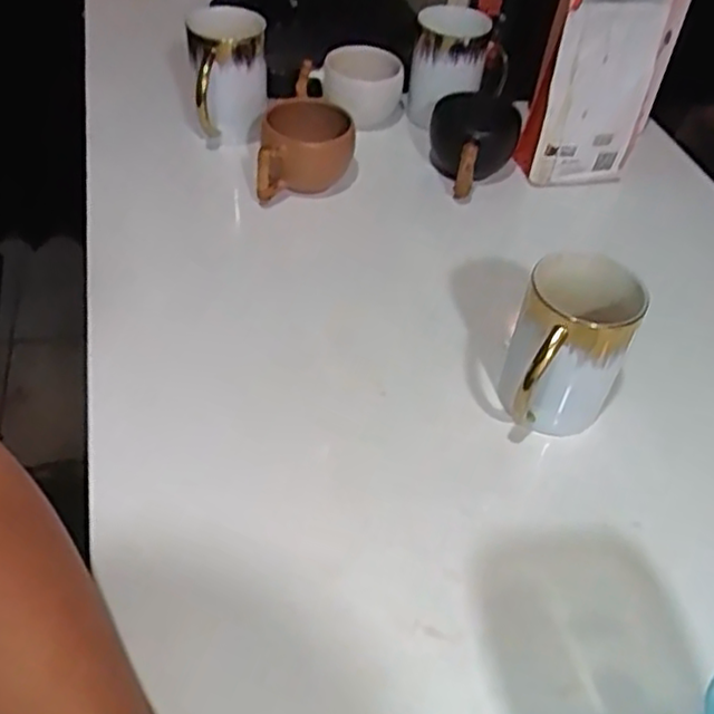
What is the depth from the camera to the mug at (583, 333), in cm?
49.6
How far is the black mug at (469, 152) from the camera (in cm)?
71.7
